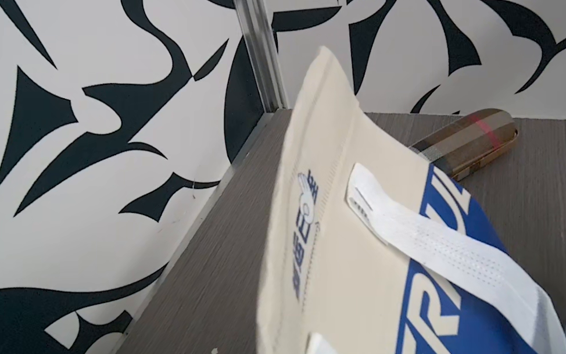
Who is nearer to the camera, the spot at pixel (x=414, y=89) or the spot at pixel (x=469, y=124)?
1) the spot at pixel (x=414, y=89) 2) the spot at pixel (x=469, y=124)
2
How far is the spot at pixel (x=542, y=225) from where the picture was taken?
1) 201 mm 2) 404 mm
2
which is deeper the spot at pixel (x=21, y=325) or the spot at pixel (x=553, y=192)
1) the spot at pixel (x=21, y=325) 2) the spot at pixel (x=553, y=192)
2
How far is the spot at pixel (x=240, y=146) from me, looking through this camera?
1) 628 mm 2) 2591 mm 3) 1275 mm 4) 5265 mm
1
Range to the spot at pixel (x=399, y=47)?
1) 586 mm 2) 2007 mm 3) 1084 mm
1
